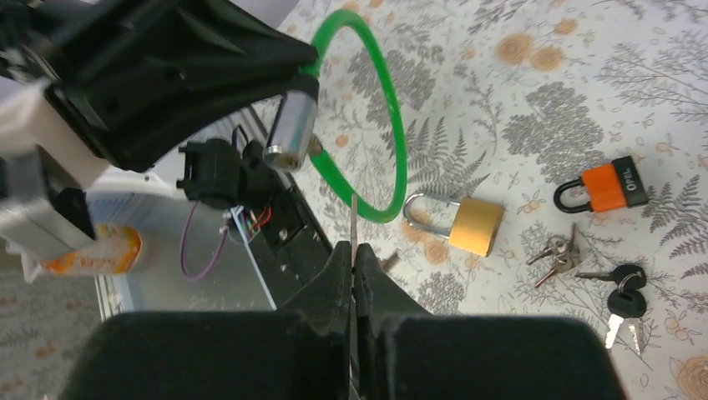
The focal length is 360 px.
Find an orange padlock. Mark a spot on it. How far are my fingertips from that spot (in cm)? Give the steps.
Where the fingertips would meet: at (355, 248), depth ≈ 14.9 cm
Orange padlock: at (610, 181), depth ≈ 32.7 cm
Ahead = object depth - fingertip depth = 32.7 - 14.9 = 17.8 cm
Right of the fingertips ≈ 23.3 cm
Down from the fingertips ≈ -3.9 cm
Straight-line distance = √(ahead² + right² + down²) = √(17.8² + 23.3² + (-3.9)²) = 29.6 cm
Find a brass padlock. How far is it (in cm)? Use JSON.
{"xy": [470, 235], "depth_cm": 39.1}
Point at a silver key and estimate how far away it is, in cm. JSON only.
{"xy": [556, 245], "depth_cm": 35.8}
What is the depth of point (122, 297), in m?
0.77
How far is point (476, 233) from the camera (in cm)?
38.7
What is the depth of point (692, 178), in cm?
31.5
